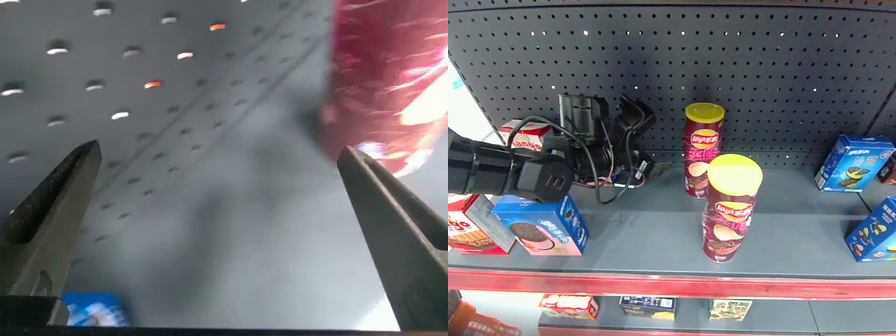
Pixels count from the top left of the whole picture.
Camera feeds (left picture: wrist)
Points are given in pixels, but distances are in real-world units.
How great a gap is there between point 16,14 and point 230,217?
0.550 ft

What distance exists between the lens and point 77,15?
4.40 inches

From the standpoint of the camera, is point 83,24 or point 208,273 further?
point 208,273

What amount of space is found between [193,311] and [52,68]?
0.537 feet

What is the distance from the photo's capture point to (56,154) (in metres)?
0.14

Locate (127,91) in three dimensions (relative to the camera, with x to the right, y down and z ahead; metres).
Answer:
(-0.050, -0.040, 0.151)

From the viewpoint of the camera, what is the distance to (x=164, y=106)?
0.18 meters

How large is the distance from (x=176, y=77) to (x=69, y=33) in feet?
0.21

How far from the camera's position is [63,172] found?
0.319 feet

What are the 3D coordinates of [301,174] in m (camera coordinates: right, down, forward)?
(0.055, 0.004, 0.222)

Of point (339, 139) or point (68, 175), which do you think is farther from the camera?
point (339, 139)

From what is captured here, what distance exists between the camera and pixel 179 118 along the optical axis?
0.19m

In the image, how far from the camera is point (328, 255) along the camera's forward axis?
194 mm

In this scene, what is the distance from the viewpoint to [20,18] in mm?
99

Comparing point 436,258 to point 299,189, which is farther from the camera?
point 299,189

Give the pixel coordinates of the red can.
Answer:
(402, 79)

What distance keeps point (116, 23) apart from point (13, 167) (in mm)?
81

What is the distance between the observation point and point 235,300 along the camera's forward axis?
0.19 m
